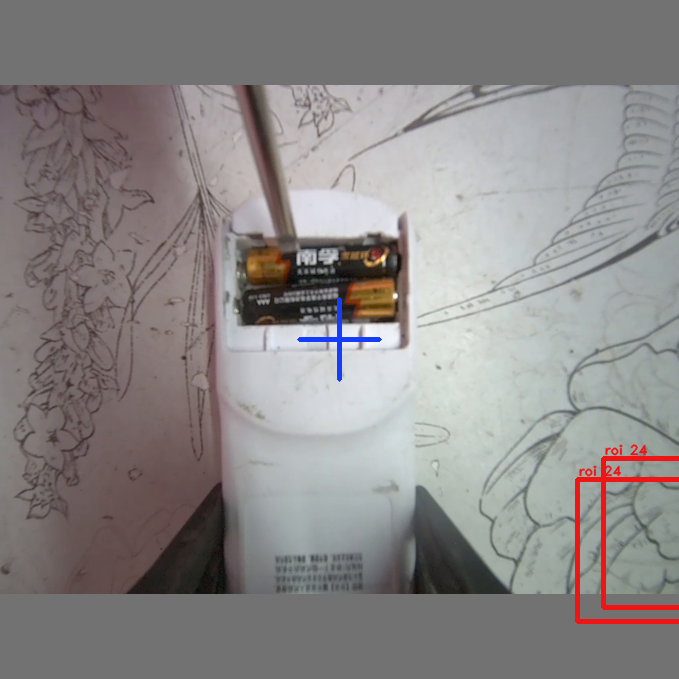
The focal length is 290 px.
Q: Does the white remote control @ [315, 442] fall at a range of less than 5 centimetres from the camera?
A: No.
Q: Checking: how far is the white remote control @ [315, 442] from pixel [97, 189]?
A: 10.5 centimetres.
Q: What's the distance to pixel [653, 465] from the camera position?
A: 10.4 centimetres.
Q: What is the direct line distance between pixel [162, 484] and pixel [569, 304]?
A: 14.6 centimetres.
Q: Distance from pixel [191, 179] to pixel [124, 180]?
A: 2.3 centimetres.
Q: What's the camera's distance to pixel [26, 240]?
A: 9.2 centimetres.
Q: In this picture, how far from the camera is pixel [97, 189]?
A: 9.3 centimetres.
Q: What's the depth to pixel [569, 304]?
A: 10.1 centimetres.
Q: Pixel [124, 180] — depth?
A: 9.3 centimetres.
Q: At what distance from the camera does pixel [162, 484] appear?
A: 9.6 centimetres.
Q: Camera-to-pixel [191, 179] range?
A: 9.4 centimetres.
